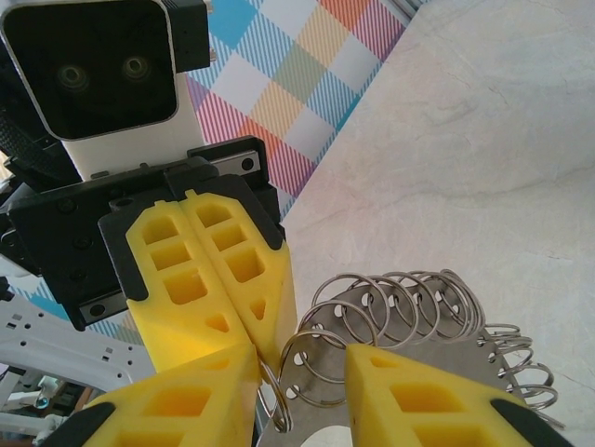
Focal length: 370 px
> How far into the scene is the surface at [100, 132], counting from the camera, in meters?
The surface at [100, 132] sits about 0.128 m away.
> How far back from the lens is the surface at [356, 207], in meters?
Estimated at 0.548 m.
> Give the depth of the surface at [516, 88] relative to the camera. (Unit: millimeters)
397 mm.
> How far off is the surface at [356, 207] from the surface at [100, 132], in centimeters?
My estimate is 45.1 cm.
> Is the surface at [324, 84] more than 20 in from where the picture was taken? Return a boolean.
True
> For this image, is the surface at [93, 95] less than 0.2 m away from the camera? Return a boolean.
True
